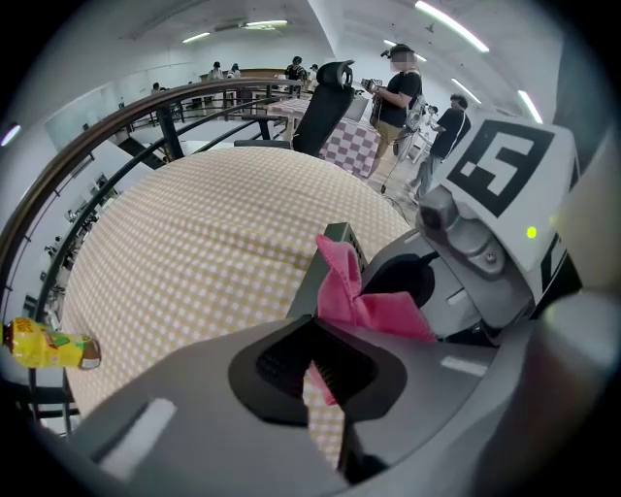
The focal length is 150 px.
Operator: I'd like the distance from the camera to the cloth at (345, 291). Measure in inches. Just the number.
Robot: 4
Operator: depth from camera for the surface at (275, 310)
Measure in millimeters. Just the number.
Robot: 195
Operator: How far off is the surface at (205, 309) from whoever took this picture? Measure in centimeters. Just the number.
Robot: 18
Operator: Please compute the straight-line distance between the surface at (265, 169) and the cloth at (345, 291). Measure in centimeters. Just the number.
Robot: 37
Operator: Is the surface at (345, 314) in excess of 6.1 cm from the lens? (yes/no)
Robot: yes
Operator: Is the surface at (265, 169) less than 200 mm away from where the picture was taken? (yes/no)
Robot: no
